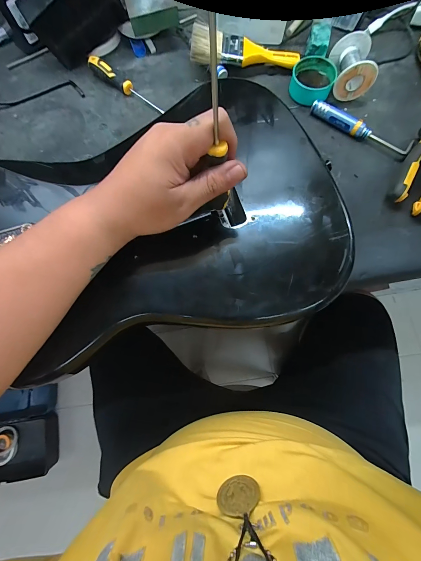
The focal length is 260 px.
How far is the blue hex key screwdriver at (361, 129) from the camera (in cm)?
35.8
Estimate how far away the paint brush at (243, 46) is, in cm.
37.4
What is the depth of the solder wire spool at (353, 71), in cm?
36.4
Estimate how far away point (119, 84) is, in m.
0.372
